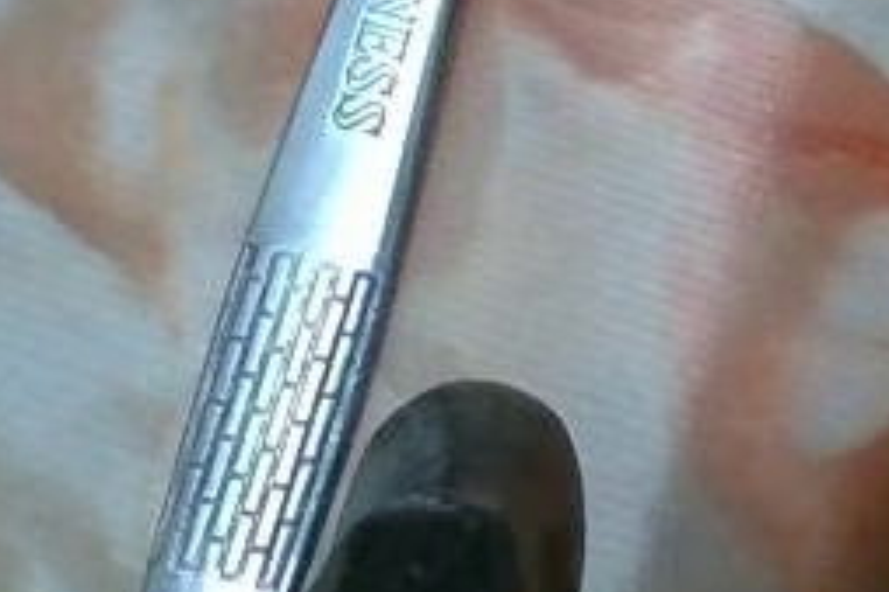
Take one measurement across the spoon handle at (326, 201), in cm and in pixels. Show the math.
Actual span ≈ 1.2 cm
Edge pixels: (267, 184), (404, 224)
Span in the image = √((404 − 267)² + (224 − 184)²) = 143 px
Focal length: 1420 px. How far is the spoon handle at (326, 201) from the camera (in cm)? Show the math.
Distance = focal length × actual span / span in the image = 1420 × 1.2 / 143 = 11.9 cm
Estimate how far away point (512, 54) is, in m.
0.13
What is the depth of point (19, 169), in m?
0.13
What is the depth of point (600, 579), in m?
0.11
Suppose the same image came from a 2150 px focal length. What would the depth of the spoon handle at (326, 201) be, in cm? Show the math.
Distance = focal length × actual span / span in the image = 2150 × 1.2 / 143 = 18.0 cm
